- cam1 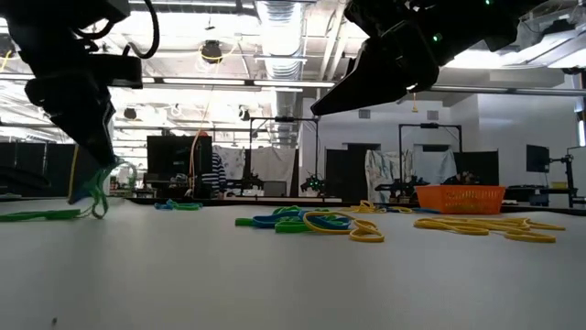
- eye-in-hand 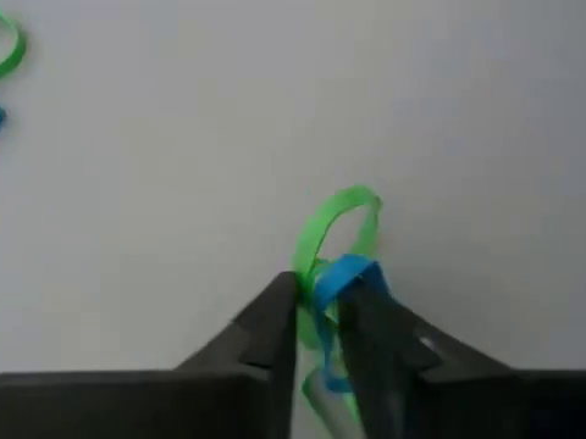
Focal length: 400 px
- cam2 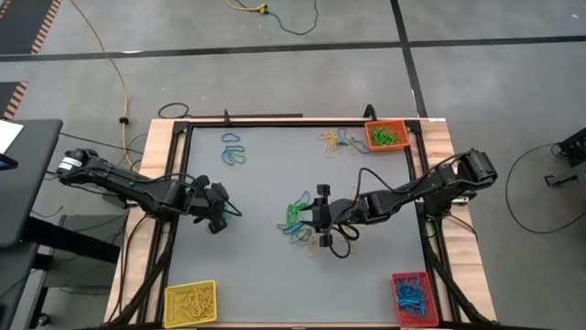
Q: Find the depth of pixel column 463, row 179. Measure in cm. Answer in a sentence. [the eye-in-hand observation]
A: Along the camera's viewing axis, pixel column 463, row 179 is 17.1 cm out.
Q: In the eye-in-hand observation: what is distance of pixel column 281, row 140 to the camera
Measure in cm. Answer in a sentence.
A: The camera is separated from pixel column 281, row 140 by 17.8 cm.
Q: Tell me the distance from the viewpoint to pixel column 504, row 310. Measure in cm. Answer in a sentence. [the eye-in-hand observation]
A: The camera sees pixel column 504, row 310 at a depth of 16.3 cm.
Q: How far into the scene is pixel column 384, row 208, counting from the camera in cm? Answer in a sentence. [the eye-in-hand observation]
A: The photo places pixel column 384, row 208 at a depth of 17.1 cm.
